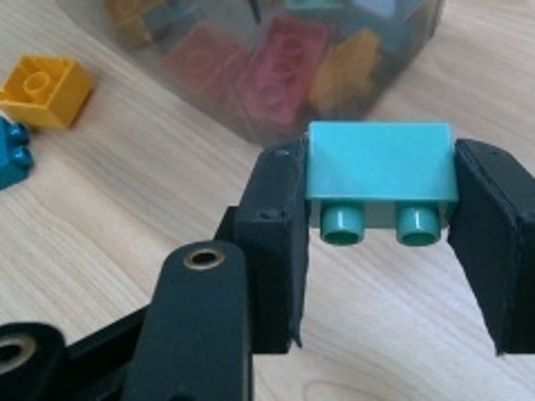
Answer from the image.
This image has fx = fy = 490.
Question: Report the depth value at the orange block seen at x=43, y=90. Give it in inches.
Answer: Approximately 9.4 inches.

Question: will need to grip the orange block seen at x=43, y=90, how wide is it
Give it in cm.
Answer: 3.8 centimetres or so.

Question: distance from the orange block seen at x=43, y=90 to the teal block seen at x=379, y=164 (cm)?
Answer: About 21.3 centimetres apart.

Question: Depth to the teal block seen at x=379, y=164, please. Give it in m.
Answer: 0.096 metres, roughly.

